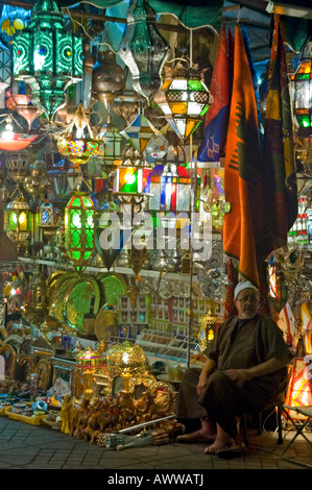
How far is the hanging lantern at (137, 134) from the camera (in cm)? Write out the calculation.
Edges: (121, 130), (143, 152)
Physical size: about 22.9 cm
Size in pixels = sqrt((143 - 121)^2 + (152 - 130)^2) = 31 px
Focal length: about 920 px
Distance = focal length * physical size / size in pixels = 920 * 22.9 / 31 = 679.6 cm
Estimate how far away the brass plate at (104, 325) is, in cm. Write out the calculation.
Edges: (106, 304), (106, 341)
Physical size: about 34.6 cm
Size in pixels = 341 - 304 = 37 px
Distance = focal length * physical size / size in pixels = 920 * 34.6 / 37 = 860.3 cm
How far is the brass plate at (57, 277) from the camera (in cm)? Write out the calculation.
Edges: (48, 286), (64, 270)
Physical size: about 23.3 cm
Size in pixels = sqrt((64 - 48)^2 + (286 - 270)^2) = 23 px
Distance = focal length * physical size / size in pixels = 920 * 23.3 / 23 = 932.0 cm
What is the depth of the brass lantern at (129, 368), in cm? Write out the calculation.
Edges: (126, 341), (126, 390)
Physical size: about 37.2 cm
Size in pixels = 390 - 341 = 49 px
Distance = focal length * physical size / size in pixels = 920 * 37.2 / 49 = 698.4 cm
